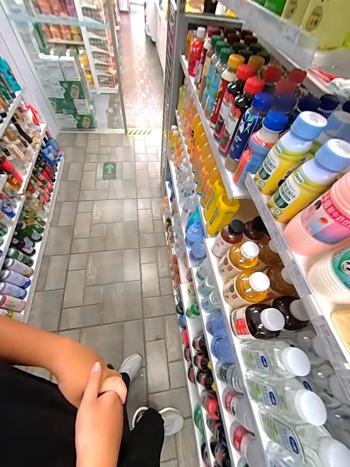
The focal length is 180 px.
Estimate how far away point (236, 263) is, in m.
0.451
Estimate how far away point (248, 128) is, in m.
0.403
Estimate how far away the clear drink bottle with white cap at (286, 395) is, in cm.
33.7
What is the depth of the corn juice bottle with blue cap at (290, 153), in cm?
30.3
